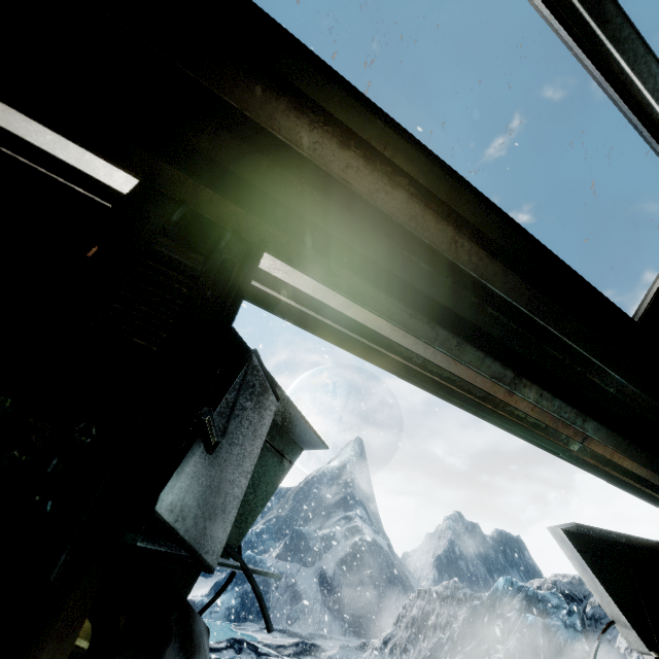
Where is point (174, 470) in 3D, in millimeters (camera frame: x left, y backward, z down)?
(404, -859, 366)

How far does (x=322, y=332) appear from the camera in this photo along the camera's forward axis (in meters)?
1.11

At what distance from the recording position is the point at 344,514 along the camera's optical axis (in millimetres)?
55188

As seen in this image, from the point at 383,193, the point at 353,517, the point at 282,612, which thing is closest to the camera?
the point at 383,193

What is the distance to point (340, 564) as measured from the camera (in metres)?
42.2

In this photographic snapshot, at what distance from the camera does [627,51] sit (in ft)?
3.71

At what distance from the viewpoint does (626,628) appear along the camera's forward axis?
223 centimetres

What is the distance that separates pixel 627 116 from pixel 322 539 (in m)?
55.1

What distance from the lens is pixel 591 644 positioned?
12.8m

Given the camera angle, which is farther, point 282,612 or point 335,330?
point 282,612

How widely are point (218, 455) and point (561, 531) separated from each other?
9.16ft

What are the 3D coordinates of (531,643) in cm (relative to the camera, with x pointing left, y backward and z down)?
(-752, -1225, 1166)

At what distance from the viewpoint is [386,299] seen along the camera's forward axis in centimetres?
110

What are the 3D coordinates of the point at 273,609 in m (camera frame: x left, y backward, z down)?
(6.01, -35.31, 29.96)

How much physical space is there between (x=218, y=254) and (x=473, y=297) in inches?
34.8

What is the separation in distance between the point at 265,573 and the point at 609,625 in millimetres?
2634

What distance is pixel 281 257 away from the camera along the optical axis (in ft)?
3.23

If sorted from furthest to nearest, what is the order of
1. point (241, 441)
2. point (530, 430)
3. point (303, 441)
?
point (303, 441)
point (530, 430)
point (241, 441)

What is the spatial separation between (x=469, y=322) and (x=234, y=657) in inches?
639

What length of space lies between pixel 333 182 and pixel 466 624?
20850 mm

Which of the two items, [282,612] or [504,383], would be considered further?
[282,612]

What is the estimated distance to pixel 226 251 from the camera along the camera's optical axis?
797mm

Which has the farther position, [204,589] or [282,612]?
[204,589]
